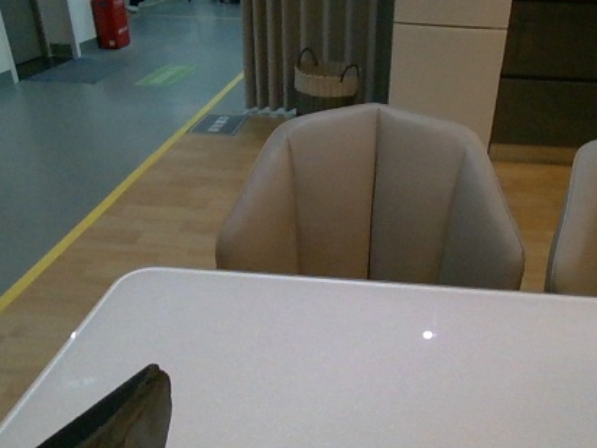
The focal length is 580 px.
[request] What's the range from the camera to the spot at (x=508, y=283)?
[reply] 83.5 cm
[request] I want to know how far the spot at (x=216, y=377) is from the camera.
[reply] 64.3 cm
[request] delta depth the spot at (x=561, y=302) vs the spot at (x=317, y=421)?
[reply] 19.4 cm
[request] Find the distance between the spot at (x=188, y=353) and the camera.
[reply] 68.5 cm
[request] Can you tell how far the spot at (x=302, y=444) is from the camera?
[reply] 54.1 cm
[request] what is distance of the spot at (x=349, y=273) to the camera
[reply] 97.3 cm
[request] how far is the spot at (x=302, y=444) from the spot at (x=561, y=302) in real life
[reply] 43.7 cm
